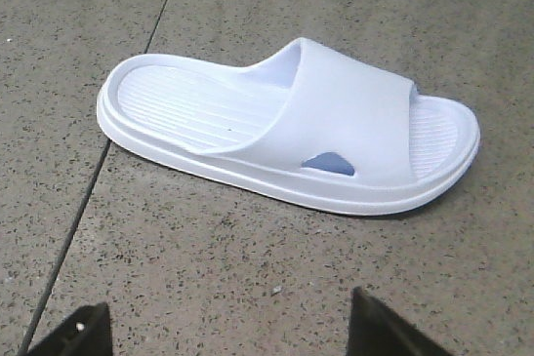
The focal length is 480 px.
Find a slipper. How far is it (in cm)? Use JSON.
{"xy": [309, 127], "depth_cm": 27.2}
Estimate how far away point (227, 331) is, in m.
0.242
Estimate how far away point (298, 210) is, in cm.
29.4
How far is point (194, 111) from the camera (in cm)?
31.6
